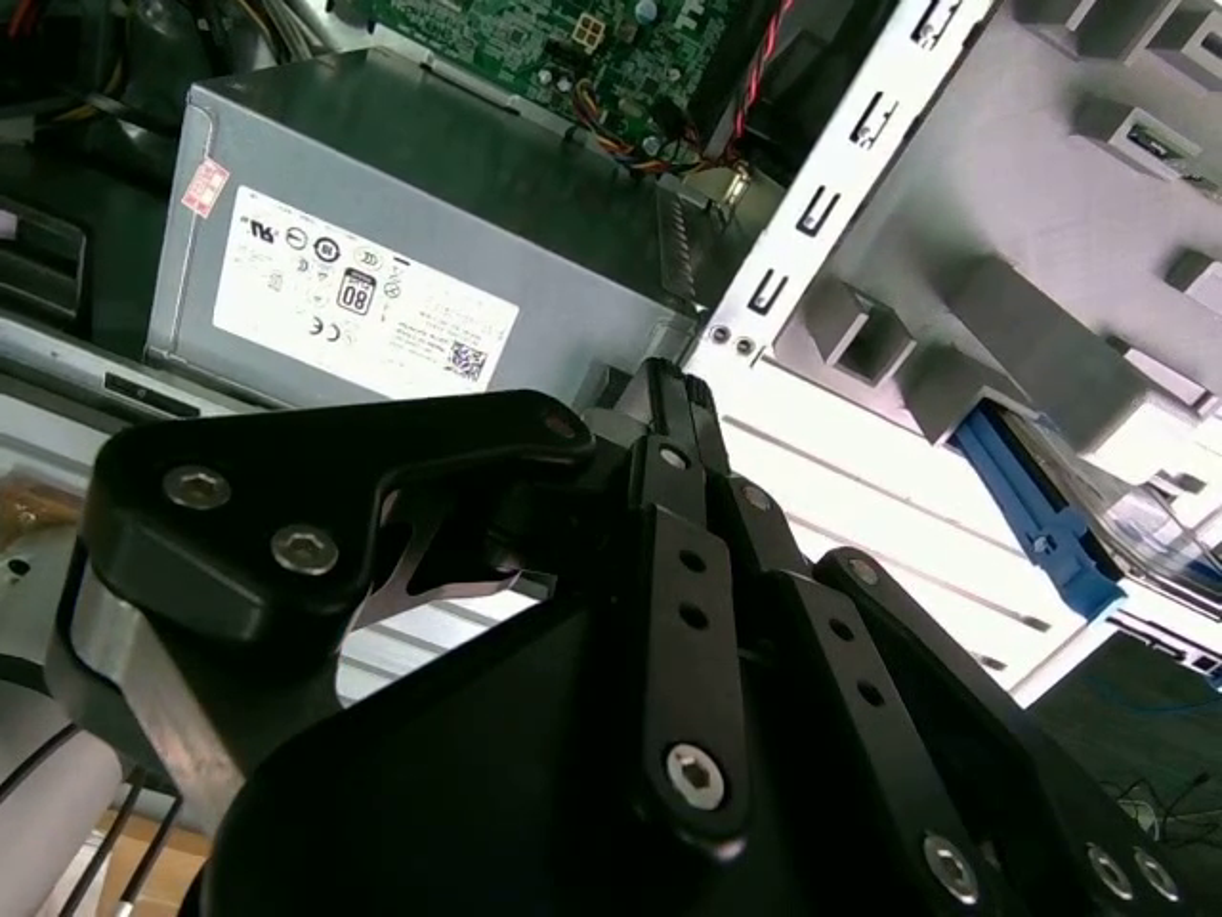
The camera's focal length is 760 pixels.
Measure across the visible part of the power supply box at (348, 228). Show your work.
Actual span ≈ 16.4 cm
Endpoints: (168, 228), (682, 228)
Span in the image = 682 − 168 = 514 px
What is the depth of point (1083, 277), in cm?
34.7
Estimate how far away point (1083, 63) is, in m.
0.30
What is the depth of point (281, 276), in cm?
20.3
